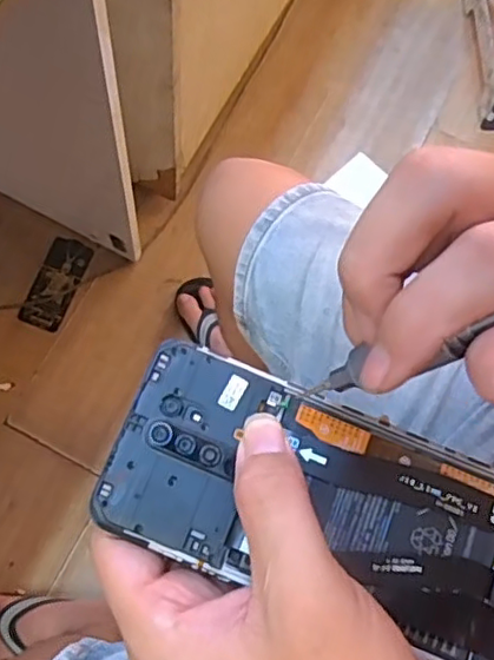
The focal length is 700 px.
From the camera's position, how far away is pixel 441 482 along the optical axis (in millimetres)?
256

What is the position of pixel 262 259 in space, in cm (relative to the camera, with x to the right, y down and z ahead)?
(1.2, -5.8, 58.2)

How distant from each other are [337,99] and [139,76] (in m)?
0.533

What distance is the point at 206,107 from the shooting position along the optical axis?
1068 millimetres

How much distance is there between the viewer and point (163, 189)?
114.4 centimetres

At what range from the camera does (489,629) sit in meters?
0.245

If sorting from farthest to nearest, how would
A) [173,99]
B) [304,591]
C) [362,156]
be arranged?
[362,156]
[173,99]
[304,591]

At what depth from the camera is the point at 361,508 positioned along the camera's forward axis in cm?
25.1

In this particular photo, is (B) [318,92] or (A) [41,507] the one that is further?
(B) [318,92]

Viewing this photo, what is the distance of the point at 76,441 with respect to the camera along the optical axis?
41.66 inches

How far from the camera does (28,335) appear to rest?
109.8 cm

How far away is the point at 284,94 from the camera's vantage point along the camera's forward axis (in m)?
1.266

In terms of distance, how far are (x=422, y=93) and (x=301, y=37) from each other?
0.246m

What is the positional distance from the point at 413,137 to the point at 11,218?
713mm

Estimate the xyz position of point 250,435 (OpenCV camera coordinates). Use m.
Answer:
(0.001, 0.037, 0.247)

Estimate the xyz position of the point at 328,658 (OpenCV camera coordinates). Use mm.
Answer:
(23, 94, 202)

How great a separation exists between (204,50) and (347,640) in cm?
90.2

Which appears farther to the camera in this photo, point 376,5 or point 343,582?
point 376,5

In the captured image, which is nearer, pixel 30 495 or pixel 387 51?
pixel 30 495

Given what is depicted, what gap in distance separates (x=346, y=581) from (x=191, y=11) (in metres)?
0.777

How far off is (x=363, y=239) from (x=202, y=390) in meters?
0.087

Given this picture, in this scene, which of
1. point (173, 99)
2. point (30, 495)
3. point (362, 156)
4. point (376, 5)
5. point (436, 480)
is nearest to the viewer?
point (436, 480)

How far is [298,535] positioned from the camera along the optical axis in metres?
0.214
